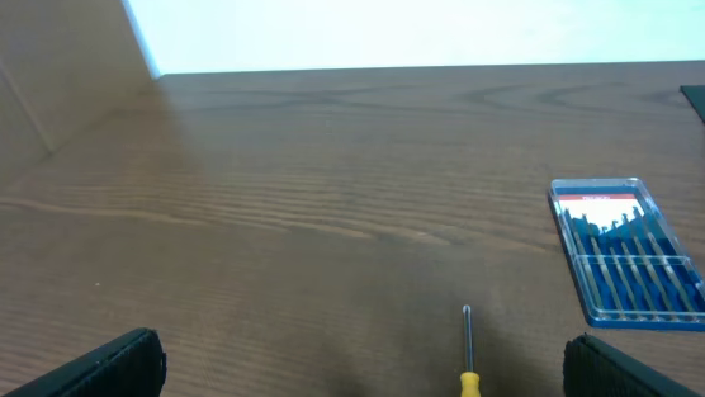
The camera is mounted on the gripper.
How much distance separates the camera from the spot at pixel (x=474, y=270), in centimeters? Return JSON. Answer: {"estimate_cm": 29.6}
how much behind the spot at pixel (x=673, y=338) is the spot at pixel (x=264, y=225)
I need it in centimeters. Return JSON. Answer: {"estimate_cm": 13.6}
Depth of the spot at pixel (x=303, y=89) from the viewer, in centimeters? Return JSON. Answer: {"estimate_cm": 58.8}
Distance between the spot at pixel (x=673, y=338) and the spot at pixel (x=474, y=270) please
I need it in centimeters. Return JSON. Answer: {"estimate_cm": 12.3}
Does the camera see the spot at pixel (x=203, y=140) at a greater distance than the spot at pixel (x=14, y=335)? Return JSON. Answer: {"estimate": true}
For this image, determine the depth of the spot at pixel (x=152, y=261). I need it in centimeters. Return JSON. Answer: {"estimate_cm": 35.5}
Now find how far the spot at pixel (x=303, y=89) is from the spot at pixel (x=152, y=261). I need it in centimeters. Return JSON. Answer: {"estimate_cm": 32.8}
